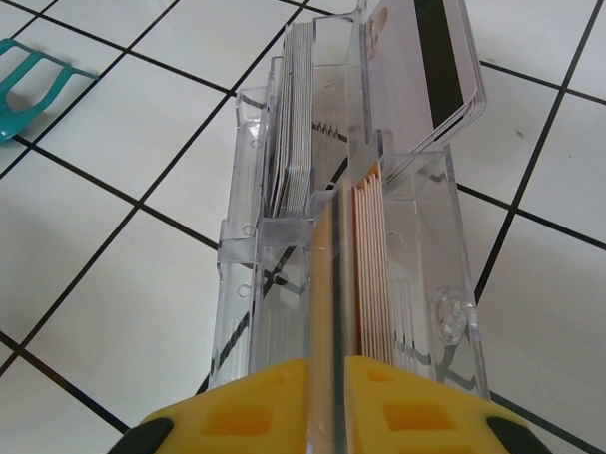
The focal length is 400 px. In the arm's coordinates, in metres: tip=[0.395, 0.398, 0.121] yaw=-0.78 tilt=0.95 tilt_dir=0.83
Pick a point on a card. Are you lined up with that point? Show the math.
Card: at (329, 289)
Spot straight below the gripper: (333, 390)
Error right in the image ~ 0.000 m
Error up in the image ~ 0.031 m
Image right, in the arm's axes = (cos(yaw), sin(yaw)) = (cos(-0.78), sin(-0.78)) = (0.711, -0.703)
Image up, in the arm's axes = (-sin(yaw), cos(yaw)) = (0.703, 0.711)
Move = error right * image right + error up * image up = 0.000 * (0.711, -0.703) + 0.031 * (0.703, 0.711) = (0.022, 0.022) m
Goal = tip + move = (0.395, 0.398) + (0.022, 0.022) = (0.417, 0.420) m
Length of the move = sqrt(0.022**2 + 0.022**2) = 0.031 m
Lined up (within 0.02 m)? 0.031 >= 0.02, so no
